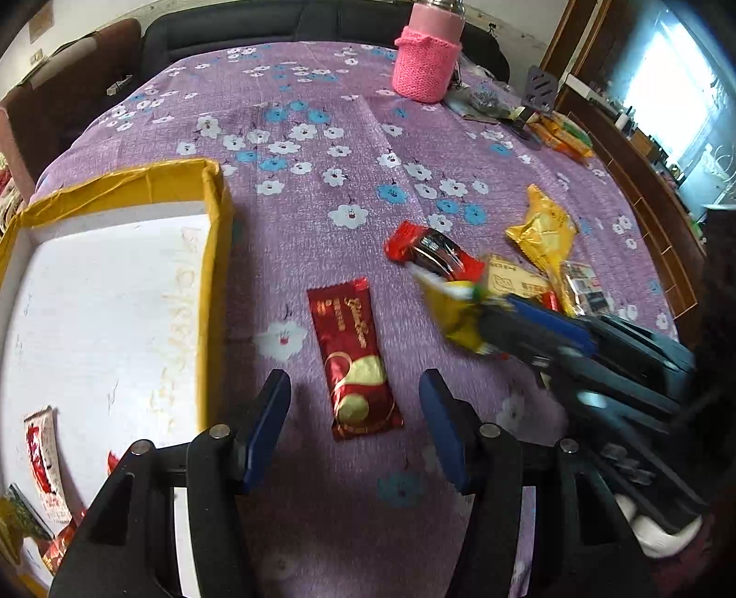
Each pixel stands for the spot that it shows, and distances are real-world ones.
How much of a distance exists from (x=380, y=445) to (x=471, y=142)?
1.000 feet

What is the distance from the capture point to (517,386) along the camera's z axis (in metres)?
0.156

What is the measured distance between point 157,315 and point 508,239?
0.256 metres

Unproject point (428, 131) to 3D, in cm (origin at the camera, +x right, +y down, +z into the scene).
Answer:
(6.7, -17.8, 26.3)

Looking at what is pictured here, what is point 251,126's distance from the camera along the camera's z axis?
0.684 feet

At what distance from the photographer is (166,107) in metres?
0.224

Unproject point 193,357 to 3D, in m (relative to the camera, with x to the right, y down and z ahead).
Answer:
(-0.088, 0.030, 0.124)

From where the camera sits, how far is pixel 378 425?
12.6cm

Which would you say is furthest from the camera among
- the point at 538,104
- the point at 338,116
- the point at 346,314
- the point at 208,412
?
the point at 538,104

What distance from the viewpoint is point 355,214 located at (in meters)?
0.190

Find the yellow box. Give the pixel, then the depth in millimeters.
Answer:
(214, 256), 111 millimeters

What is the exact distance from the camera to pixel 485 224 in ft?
0.703

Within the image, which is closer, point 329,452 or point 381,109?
point 329,452

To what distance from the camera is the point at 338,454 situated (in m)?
0.121

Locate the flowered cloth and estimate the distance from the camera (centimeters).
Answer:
(349,135), 23.1 centimeters

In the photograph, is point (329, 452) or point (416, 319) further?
point (416, 319)

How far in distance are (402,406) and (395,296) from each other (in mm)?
63

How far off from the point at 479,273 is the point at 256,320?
134 mm

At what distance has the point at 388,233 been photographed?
188 mm
